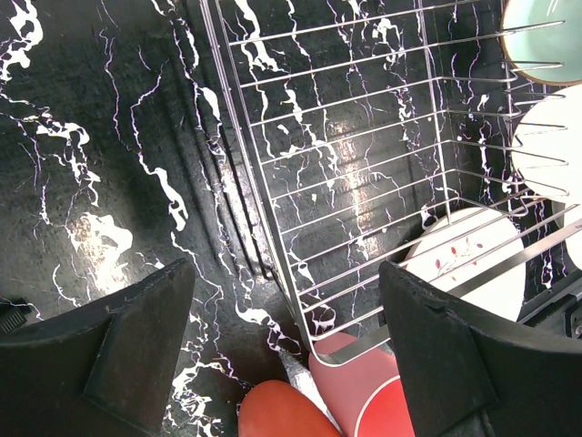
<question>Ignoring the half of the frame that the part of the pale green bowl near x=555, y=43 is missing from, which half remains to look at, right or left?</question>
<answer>Right</answer>
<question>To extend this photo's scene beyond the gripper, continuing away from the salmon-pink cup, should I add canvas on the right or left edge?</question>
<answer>Left</answer>
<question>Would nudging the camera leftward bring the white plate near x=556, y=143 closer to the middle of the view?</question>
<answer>No</answer>
